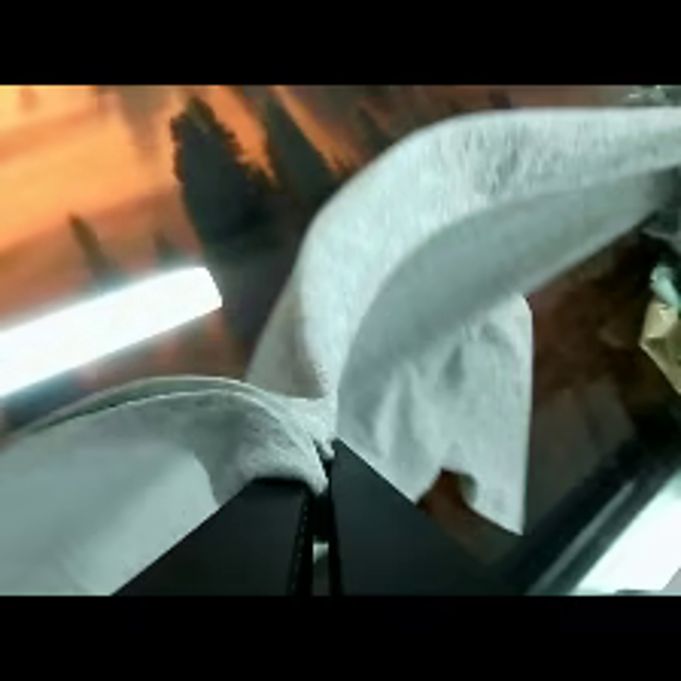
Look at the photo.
quick check: the surface at column 89, row 193 or the surface at column 579, row 317 closer to cam? Answer in a sentence. Answer: Comparing how far the surface at column 89, row 193 and the surface at column 579, row 317 are from the camera, the nearer is the surface at column 89, row 193.
How far does the surface at column 320, row 162 lie from the point of view of this shot (inches)? Roughly is fine. Answer in a sentence. Answer: The surface at column 320, row 162 lies at roughly 26 inches from the camera.
Distance from camera to the surface at column 630, row 390 minus distance to the surface at column 77, row 399: what is it (inches)? Roughly is fine. Answer in a sentence. Answer: The surface at column 630, row 390 is farther from the camera than the surface at column 77, row 399 by 14 inches.
I want to know how far the surface at column 454, row 500 is from the camera. Report lengths in inches. Roughly is fine. Answer in a sentence. Answer: The distance between the lens and the surface at column 454, row 500 is 25 inches.
How far is the surface at column 262, row 226 from me, looking through this camera (inches)? Roughly is fine. Answer in a sentence. Answer: Along the camera's viewing axis, the surface at column 262, row 226 is 23 inches out.
